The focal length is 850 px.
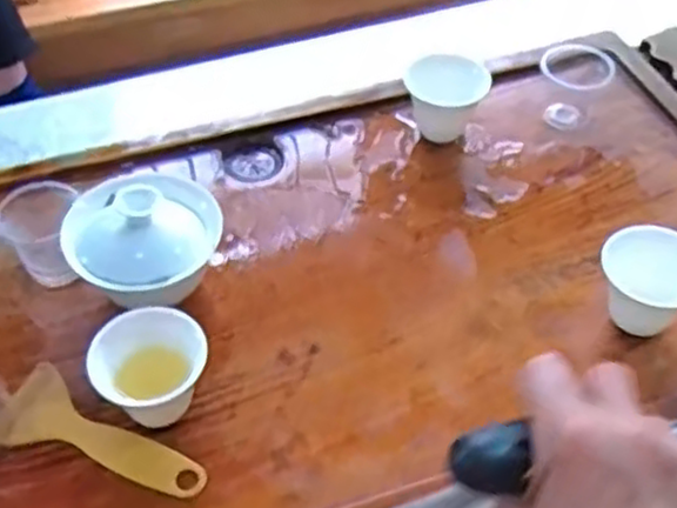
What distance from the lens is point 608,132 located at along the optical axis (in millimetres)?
626

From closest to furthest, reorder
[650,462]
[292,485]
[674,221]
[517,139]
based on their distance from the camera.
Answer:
[650,462], [292,485], [674,221], [517,139]

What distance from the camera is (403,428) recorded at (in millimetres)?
463

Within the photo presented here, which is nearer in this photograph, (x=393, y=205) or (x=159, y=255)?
(x=159, y=255)

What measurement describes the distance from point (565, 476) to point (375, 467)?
0.132 metres

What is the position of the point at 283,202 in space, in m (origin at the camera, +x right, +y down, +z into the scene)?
(-0.037, -0.034, 0.572)

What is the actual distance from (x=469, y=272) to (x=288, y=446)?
0.544 feet

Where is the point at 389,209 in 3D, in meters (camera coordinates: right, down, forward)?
(0.035, -0.030, 0.580)

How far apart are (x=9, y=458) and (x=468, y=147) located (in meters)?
0.370

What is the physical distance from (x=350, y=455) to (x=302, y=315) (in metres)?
0.096

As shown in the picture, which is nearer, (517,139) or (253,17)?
(517,139)

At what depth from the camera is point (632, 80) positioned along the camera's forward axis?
25.89 inches

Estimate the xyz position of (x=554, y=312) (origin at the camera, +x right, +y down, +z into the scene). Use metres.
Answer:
(0.131, 0.035, 0.513)

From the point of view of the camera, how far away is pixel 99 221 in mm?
480

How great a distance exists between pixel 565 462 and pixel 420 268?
21.7 centimetres

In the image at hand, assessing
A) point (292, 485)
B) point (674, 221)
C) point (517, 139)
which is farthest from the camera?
point (517, 139)

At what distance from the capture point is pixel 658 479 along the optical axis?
0.331 meters

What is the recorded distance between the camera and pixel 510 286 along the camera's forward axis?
0.529 m

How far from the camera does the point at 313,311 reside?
0.514 metres

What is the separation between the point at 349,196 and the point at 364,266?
63 mm

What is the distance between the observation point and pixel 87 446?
1.454 ft

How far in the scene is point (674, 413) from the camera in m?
0.463

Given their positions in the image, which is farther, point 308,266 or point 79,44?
point 79,44
